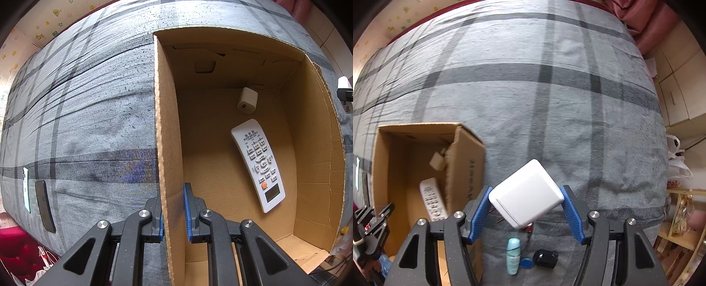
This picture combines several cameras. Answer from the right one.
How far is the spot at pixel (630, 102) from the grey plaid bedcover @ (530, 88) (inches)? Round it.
10 in
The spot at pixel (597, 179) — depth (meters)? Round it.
0.22 m
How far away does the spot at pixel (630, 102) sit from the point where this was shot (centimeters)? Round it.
24 cm
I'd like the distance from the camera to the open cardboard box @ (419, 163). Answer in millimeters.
237 mm
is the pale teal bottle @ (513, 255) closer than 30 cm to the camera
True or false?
true
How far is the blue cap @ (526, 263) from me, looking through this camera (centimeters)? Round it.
20 cm
